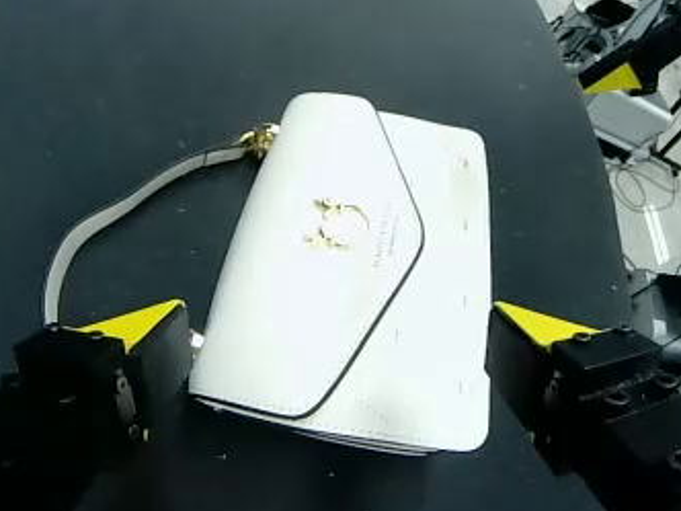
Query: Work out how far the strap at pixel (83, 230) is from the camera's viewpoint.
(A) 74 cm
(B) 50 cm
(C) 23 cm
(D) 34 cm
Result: (C) 23 cm
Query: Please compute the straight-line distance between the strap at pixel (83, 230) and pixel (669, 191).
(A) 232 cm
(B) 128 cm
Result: (A) 232 cm
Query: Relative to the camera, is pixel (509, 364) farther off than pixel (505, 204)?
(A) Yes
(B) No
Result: (B) No
